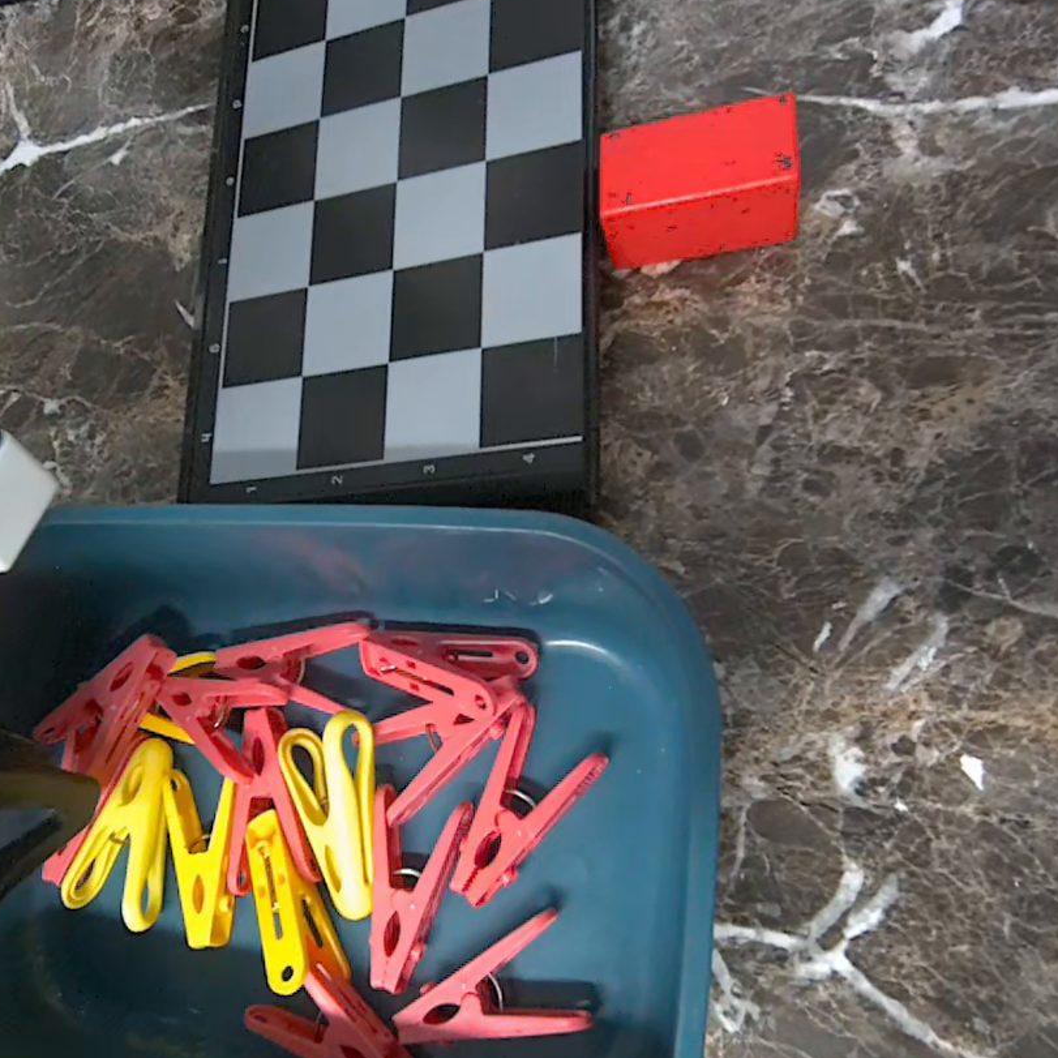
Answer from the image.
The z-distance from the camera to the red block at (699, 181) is 26.6 cm.
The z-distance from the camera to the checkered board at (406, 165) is 30.3 cm.
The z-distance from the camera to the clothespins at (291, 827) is 28.2 cm.
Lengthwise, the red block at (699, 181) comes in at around 5.8 cm.
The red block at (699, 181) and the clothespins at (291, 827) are 22.4 cm apart.
